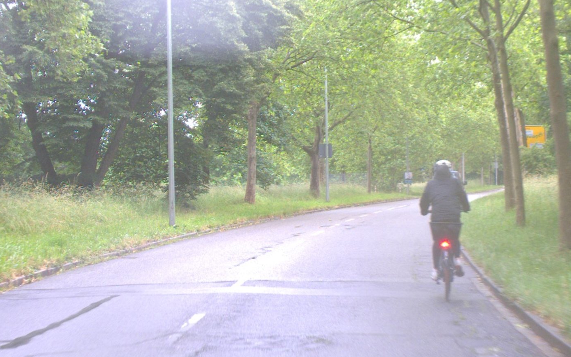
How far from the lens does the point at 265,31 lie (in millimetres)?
50700

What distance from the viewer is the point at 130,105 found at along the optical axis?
48909 mm

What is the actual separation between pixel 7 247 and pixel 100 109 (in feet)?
72.4

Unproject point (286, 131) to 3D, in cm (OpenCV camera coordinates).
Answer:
(7, -251, 7558)

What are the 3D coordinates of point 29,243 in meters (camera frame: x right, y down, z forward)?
(-4.91, 1.24, 27.05)

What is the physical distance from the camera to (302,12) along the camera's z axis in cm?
5458

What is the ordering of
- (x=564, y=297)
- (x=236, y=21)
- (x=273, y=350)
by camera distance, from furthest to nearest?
(x=236, y=21) → (x=564, y=297) → (x=273, y=350)

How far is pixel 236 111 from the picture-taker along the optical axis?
50.3 m

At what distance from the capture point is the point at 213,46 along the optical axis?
164 ft

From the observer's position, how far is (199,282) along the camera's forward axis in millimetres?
21362

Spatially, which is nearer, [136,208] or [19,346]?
[19,346]

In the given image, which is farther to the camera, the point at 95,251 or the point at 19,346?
the point at 95,251

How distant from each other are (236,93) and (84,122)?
5437 mm

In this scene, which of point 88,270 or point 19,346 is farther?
point 88,270

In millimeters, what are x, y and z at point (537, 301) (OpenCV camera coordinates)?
(2830, 1380, 15740)

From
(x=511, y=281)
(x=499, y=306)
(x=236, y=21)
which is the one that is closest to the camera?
(x=499, y=306)

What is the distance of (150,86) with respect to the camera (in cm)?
5243

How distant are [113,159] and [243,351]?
41.3 metres

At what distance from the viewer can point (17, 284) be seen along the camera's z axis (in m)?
21.2

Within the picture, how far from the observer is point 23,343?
1375cm

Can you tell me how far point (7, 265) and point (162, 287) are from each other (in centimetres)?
335

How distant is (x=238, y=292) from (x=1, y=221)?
14.5 meters

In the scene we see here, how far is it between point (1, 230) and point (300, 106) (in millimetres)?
38836
